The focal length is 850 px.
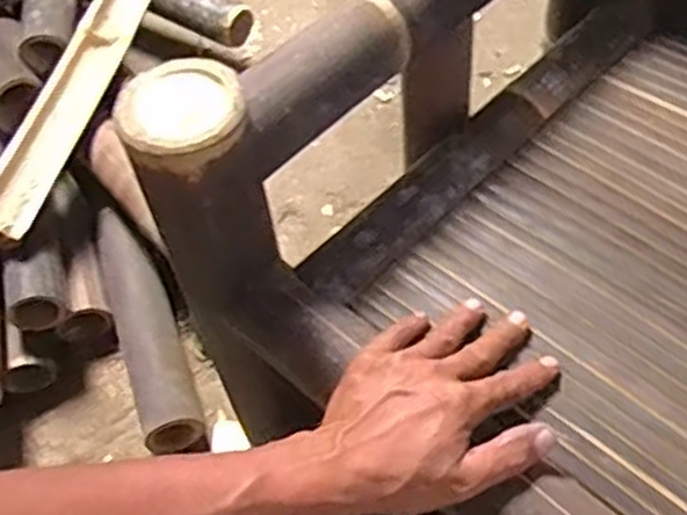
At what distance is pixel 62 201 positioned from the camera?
3.410 ft

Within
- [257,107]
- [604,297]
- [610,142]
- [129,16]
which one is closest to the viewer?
[257,107]

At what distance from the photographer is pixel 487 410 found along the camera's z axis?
0.520 meters

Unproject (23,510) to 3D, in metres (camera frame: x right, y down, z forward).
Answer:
(-0.157, 0.125, 0.419)

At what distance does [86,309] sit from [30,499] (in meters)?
0.553

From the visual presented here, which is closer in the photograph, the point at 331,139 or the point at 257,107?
the point at 257,107

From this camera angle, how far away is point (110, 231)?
1.012 meters

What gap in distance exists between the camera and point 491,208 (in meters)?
0.653

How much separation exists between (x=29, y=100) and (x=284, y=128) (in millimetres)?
571

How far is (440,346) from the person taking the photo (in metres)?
0.559

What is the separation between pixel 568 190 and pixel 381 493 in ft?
0.990

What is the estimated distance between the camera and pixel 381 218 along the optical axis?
0.646 metres

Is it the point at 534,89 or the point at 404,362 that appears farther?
the point at 534,89

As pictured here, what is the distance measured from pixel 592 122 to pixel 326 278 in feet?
0.854

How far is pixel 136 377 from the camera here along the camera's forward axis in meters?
0.899

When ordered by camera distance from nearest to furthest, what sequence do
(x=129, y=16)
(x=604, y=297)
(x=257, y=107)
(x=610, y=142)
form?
(x=257, y=107) < (x=604, y=297) < (x=610, y=142) < (x=129, y=16)

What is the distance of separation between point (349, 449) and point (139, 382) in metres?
0.445

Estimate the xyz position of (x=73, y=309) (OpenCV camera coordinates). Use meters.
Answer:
(-0.301, 0.058, 0.955)

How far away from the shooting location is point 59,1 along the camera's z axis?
1.130 metres

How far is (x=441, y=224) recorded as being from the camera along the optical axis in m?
0.650

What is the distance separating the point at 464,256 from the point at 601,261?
10.3 cm

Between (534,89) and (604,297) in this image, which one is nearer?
(604,297)

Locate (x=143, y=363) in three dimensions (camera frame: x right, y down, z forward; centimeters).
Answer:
(-21.2, 11.3, 90.5)
